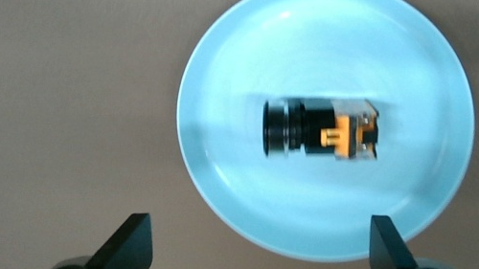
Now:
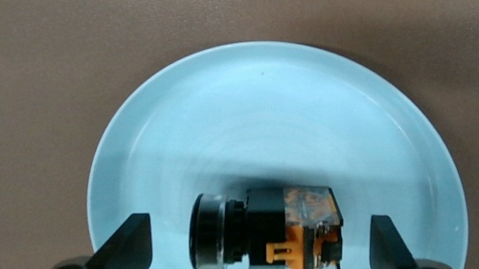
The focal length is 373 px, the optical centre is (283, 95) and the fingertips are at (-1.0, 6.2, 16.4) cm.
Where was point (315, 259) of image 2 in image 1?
[357, 143]
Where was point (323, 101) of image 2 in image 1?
[360, 29]
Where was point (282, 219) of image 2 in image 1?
[332, 113]
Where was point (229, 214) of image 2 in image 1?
[291, 112]
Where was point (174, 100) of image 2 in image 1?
[237, 38]
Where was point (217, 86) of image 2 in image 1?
[274, 21]
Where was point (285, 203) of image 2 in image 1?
[333, 104]
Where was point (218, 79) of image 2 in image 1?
[274, 15]
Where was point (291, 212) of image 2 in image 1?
[339, 109]
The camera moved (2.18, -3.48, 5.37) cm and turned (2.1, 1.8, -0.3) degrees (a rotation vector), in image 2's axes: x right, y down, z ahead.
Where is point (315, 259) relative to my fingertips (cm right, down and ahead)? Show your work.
Same point in image 1: (357, 143)
Lens distortion: small
Corrected for the turn = (357, 143) rotated by (-2.1, -1.8, 0.3) degrees = (345, 157)
Disparity in y = 157 - 259 = -102 px
Pixels from centre = 157 - 95 = 62 px
Depth = (focal length × move down - pixels from centre × move ahead) / disparity = (373 × (-3.48) - 62 × 5.37) / (-102) = (-1298.04 - 332.94) / (-102) = -1630.98 / (-102) = 16.0 cm
Right of the camera = (x - centre x) × depth / focal length = (315 - 283) × 16.0 / 373 = 1.4 cm
Down from the camera = (y - centre y) × depth / focal length = (259 - 95) × 16.0 / 373 = 7.0 cm
Offset = (right, down, depth) - fingertips = (1.4, 7.0, 16.0) - (-1.0, 6.2, 16.4) = (2.4, 0.8, -0.4) cm
Would closing now pinch that exact spot? maybe
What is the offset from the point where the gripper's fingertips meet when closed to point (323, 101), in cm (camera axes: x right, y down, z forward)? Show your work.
Same point in image 1: (360, 29)
Lens distortion: small
Corrected for the turn = (360, 29) rotated by (-2.1, -1.8, 0.3) degrees = (348, 44)
Disparity in y = 44 - 101 = -57 px
Pixels from centre = 44 - 95 = -51 px
Depth = (focal length × move down - pixels from centre × move ahead) / disparity = (373 × (-3.48) - (-51) × 5.37) / (-57) = (-1298.04 - (-273.87)) / (-57) = -1024.17 / (-57) = 18.0 cm
Right of the camera = (x - centre x) × depth / focal length = (323 - 283) × 18.0 / 373 = 1.9 cm
Down from the camera = (y - centre y) × depth / focal length = (101 - 95) × 18.0 / 373 = 0.3 cm
Offset = (right, down, depth) - fingertips = (1.9, 0.3, 18.0) - (-1.0, 6.2, 16.4) = (2.9, -5.9, 1.6) cm
Would closing now pinch that exact spot? no
